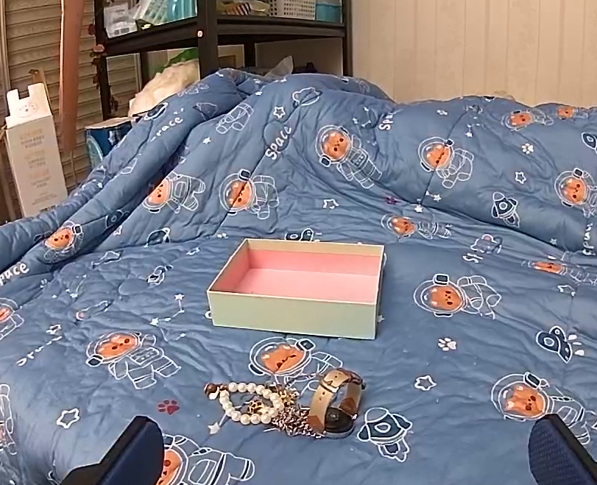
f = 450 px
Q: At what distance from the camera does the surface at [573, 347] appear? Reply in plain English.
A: In this image, the depth of the surface at [573, 347] is roughly 437 mm.
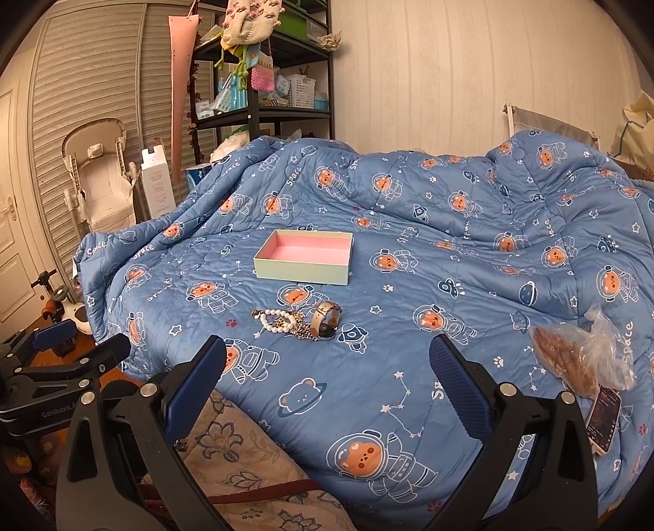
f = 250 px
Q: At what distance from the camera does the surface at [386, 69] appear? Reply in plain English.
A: In this image, the depth of the surface at [386, 69] is roughly 1202 mm.
